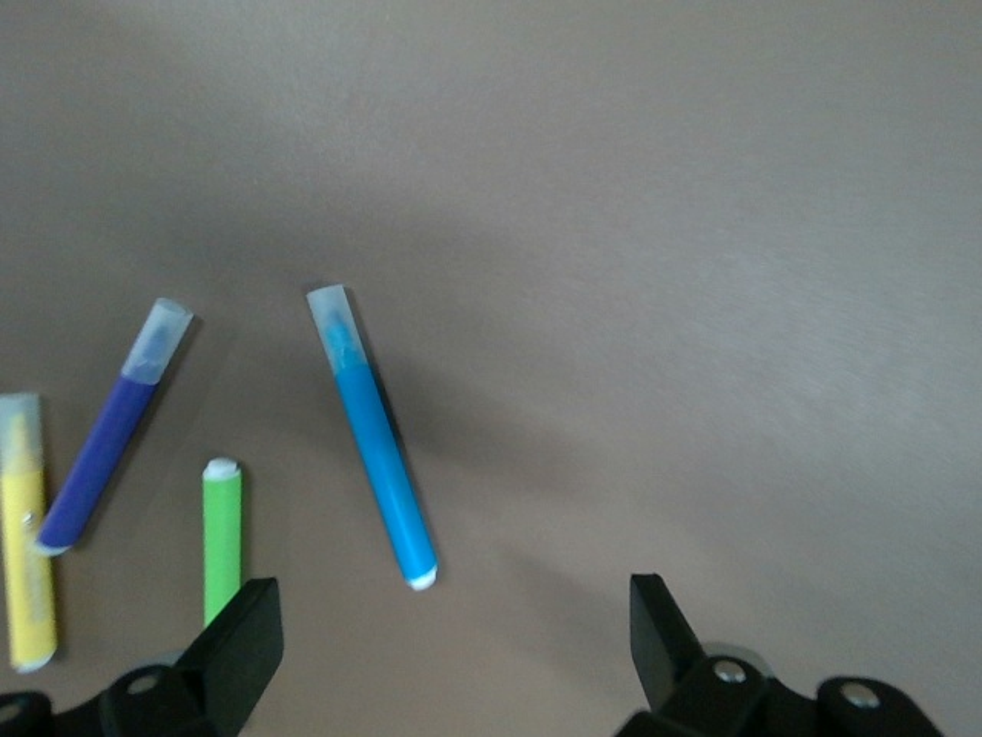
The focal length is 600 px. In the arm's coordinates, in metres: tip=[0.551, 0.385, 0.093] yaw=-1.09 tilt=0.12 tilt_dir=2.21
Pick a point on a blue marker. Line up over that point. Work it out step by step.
Blue marker: pixel (329, 303)
Going straight down, the gripper lands at: (492, 483)
Gap right in the image ≈ -0.064 m
Gap up in the image ≈ 0.076 m
Image right, in the arm's axes = (cos(yaw), sin(yaw)) = (cos(-1.09), sin(-1.09)) = (0.462, -0.887)
Image up, in the arm's axes = (-sin(yaw), cos(yaw)) = (0.887, 0.462)
Move = gap right × image right + gap up × image up = -0.064 × (0.462, -0.887) + 0.076 × (0.887, 0.462) = (0.038, 0.092) m
Target = tip + move = (0.551, 0.385) + (0.038, 0.092) = (0.589, 0.477) m
Length of the move = √(0.038² + 0.092²) = 0.100 m
Lined up already (within 0.02 m)? 0.100 ≥ 0.02, so no
